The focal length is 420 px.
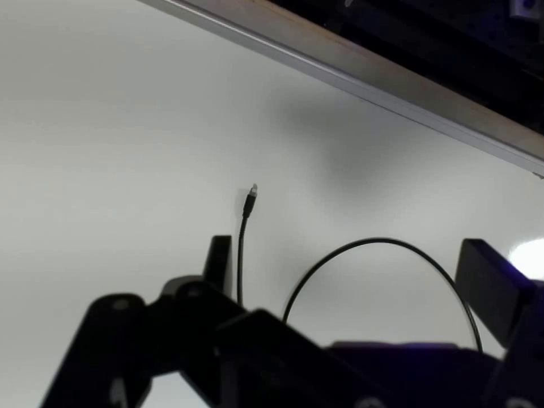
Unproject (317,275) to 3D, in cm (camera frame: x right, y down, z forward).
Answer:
(4.0, 6.3, 36.7)

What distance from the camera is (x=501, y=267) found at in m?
0.132

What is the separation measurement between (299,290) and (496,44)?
346 millimetres

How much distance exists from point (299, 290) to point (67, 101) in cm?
25.4

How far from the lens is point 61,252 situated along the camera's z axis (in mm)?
332

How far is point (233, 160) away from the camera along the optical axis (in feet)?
1.206

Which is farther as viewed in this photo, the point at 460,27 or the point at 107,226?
the point at 460,27

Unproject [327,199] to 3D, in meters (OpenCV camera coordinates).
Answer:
(0.051, -0.004, 0.378)

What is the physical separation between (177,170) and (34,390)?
202 millimetres

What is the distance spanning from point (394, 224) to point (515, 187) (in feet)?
0.452

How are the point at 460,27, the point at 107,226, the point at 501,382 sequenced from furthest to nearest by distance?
1. the point at 460,27
2. the point at 107,226
3. the point at 501,382

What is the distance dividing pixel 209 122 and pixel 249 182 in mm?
63

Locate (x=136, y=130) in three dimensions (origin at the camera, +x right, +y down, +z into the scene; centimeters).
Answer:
(-11.6, -6.3, 35.7)

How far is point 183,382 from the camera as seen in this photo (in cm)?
33.6

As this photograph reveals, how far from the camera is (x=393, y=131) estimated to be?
399 millimetres

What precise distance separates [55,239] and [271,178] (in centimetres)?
18.4

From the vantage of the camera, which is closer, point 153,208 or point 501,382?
point 501,382

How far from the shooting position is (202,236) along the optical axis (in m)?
0.354

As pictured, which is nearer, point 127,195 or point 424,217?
point 127,195

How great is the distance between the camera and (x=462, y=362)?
0.091 m

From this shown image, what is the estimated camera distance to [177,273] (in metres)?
0.346

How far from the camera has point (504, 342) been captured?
0.431ft

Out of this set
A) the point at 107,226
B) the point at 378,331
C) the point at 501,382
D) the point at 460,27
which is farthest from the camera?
the point at 460,27
